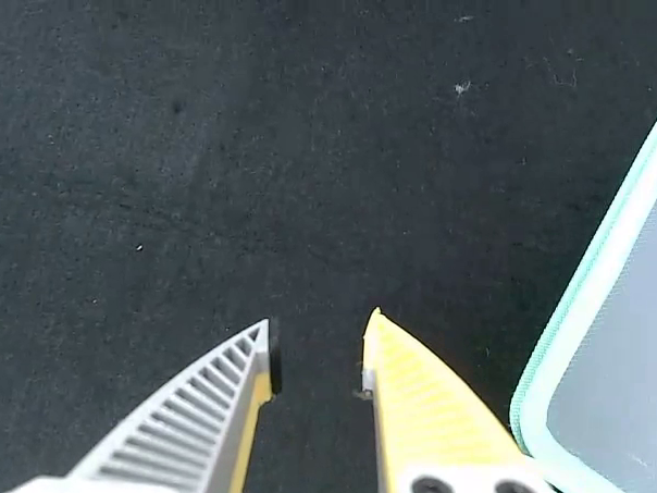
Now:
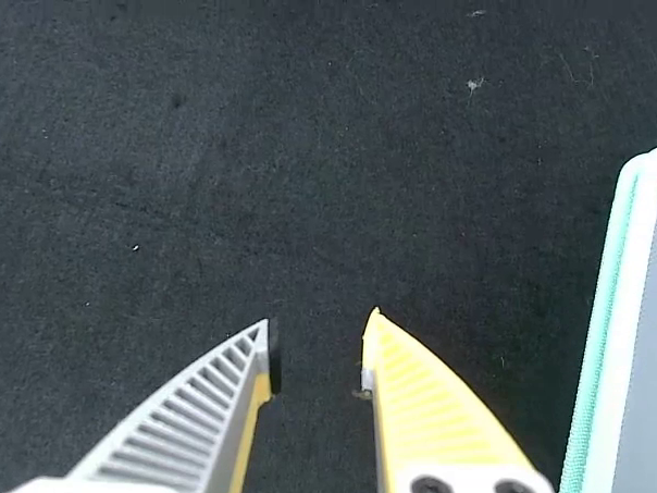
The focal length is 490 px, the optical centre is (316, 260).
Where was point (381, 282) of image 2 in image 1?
[372, 278]
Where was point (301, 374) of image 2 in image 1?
[297, 366]
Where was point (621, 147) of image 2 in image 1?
[602, 147]
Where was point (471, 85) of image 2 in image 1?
[458, 88]
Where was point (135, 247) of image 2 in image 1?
[139, 247]
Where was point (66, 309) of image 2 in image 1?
[75, 306]
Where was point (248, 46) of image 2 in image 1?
[244, 52]
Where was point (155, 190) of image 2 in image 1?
[157, 192]
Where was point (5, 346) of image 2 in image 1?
[18, 341]
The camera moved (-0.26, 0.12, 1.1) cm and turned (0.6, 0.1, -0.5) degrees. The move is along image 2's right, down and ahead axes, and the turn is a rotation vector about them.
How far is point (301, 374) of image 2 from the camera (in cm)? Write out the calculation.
Match in image 1: (297, 366)
Lens distortion: small
Without the rotation = (297, 366) rotated by (-0.6, -0.1, 0.5) degrees = (295, 371)
Parallax in x = 295 − 301 = -6 px, too small to triangulate
Estimated depth ≈ 19.7 cm
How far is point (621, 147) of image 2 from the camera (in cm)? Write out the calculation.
Match in image 1: (602, 147)
Lens distortion: small
Without the rotation = (602, 147) rotated by (-0.6, -0.1, 0.5) degrees = (601, 155)
Parallax in x = 601 − 621 = -20 px
Pixels from centre = 601 − 316 = 285 px
Depth = (focal length × move right − pixels from centre × move ahead) / parallax = (490 × (-0.26) − 285 × 1.1) / (-20) = (-127.4 − 313.5) / (-20) = -440.9 / (-20) = 22.0 cm
